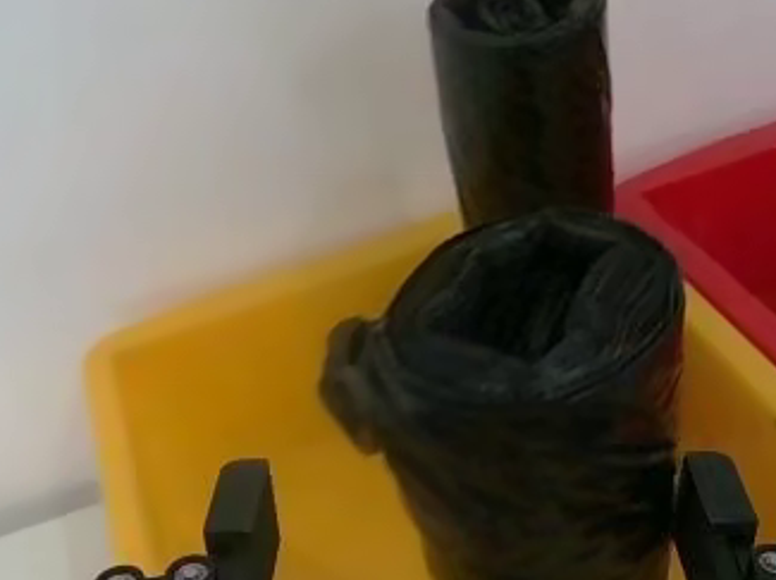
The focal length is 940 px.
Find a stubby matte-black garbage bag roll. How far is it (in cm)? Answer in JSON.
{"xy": [509, 385], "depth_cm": 12.6}
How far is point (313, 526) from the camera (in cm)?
32.3
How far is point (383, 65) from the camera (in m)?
0.29
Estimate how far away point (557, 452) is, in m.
0.13
